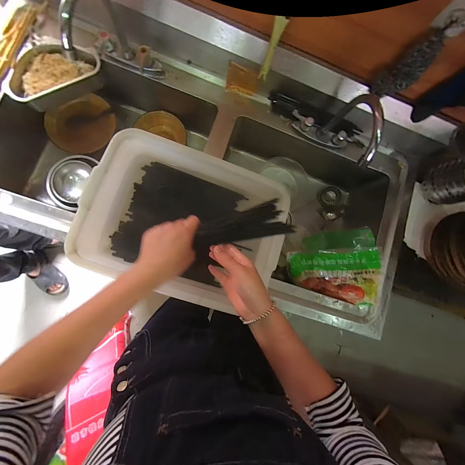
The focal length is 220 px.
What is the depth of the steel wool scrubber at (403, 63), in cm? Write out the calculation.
Edges: (373, 94), (443, 29)
Physical size ≈ 20.2 cm
Size in pixels = √((443 - 373)² + (94 - 29)²) = 96 px
Depth = focal length · physical size / size in pixels = 220 · 20.2 / 96 = 46.3 cm
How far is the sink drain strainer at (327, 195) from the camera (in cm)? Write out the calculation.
Edges: (316, 196), (342, 196)
Physical size ≈ 9.3 cm
Size in pixels = 342 - 316 = 26 px
Depth = focal length · physical size / size in pixels = 220 · 9.3 / 26 = 78.7 cm
